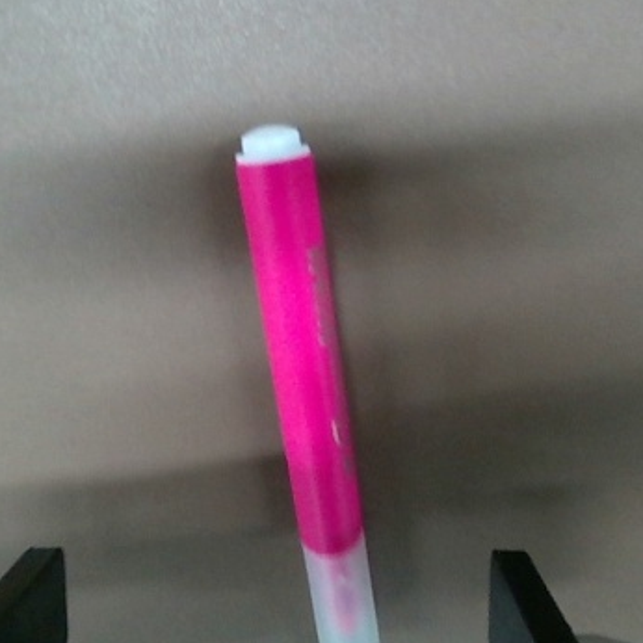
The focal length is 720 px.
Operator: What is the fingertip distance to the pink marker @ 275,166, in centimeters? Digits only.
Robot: 9.0
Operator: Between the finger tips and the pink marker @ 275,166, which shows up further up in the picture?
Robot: the pink marker @ 275,166
